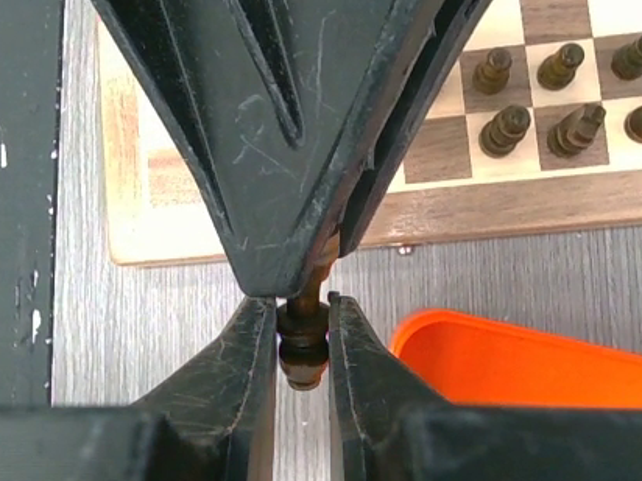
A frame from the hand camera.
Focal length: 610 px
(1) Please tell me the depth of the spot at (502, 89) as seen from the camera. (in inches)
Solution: 10.9 inches from the camera.
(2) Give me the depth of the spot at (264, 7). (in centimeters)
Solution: I'd estimate 10.4 centimeters.
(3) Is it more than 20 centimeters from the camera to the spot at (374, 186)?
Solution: no
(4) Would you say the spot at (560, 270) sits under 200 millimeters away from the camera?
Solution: no
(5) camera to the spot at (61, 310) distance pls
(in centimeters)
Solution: Its depth is about 31.9 centimeters.
